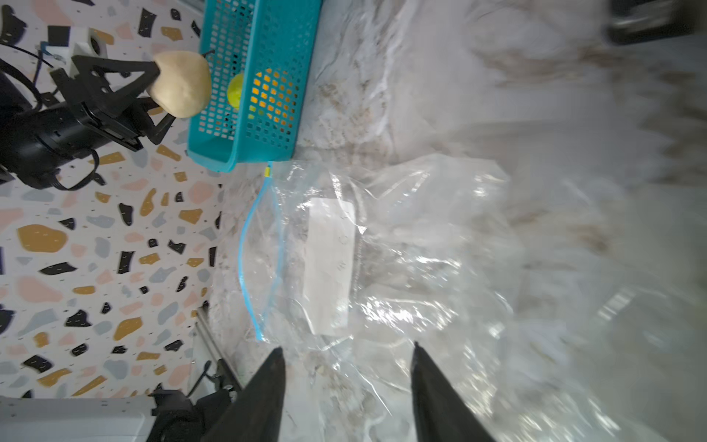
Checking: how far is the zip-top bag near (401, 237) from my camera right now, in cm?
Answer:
25.8
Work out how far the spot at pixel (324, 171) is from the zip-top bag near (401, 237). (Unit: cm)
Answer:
15.4
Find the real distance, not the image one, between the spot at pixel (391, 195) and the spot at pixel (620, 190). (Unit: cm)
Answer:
16.9
